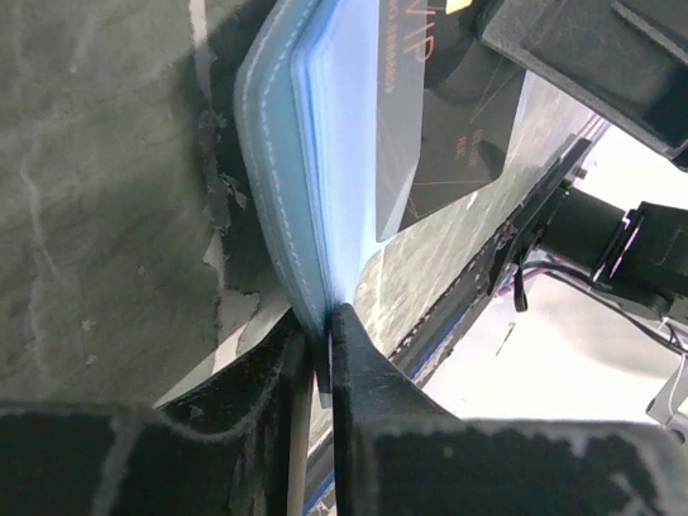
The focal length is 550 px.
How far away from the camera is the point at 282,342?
0.359 feet

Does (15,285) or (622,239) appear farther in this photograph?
(622,239)

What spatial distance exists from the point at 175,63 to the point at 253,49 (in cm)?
1.6

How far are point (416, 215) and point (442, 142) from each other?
0.027 meters

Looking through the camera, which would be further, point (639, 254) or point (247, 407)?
point (639, 254)

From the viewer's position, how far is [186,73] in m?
0.088

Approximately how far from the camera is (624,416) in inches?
38.42

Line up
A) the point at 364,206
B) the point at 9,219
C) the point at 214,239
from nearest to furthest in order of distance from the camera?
the point at 9,219, the point at 214,239, the point at 364,206

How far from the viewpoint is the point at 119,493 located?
0.106 ft

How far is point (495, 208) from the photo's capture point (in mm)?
343

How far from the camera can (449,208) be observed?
25.6 centimetres

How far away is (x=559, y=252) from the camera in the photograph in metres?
0.468

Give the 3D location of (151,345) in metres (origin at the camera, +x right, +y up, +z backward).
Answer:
(-0.041, -0.019, -0.117)

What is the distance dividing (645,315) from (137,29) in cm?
44.1

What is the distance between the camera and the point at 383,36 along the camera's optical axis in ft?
0.383

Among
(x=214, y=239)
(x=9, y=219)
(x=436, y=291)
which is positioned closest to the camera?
(x=9, y=219)

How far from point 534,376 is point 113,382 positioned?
102.6 centimetres

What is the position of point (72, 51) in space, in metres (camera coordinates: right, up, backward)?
(-0.035, 0.027, -0.070)

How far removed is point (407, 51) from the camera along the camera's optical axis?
5.01 inches

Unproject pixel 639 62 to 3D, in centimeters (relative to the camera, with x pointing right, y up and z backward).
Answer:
(8.3, 5.5, -15.1)

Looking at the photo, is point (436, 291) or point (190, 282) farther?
point (436, 291)

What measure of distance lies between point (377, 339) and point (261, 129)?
183 millimetres
